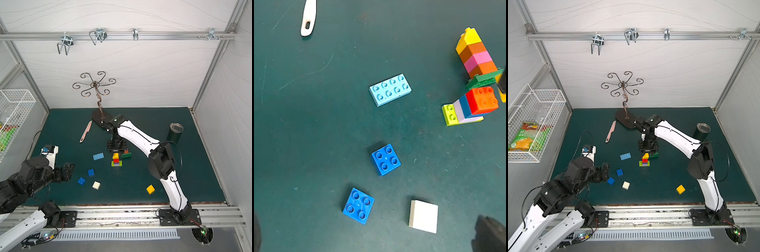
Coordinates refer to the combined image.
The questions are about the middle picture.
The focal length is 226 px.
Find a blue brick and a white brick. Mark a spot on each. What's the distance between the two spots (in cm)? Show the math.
Blue brick: at (358, 206), depth ≈ 29.5 cm
White brick: at (423, 216), depth ≈ 29.9 cm
Gap across the image ≈ 8.6 cm
Depth gap = 29.9 - 29.5 = 0.4 cm
Total distance = √(gap across the image² + depth gap²) = √(8.6² + 0.4²) = 8.6 cm
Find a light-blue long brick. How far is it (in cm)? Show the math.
Position in the image: (390, 89)
Edges: (373, 97), (407, 82)
Apparent span = √((407 - 373)² + (97 - 82)²) = 37 px
Real span ≈ 6.3 cm
Distance = focal length × real span / apparent span = 226 × 6.3 / 37 = 38.5 cm
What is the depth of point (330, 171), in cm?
31.9
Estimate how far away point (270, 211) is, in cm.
29.2
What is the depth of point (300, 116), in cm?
34.2
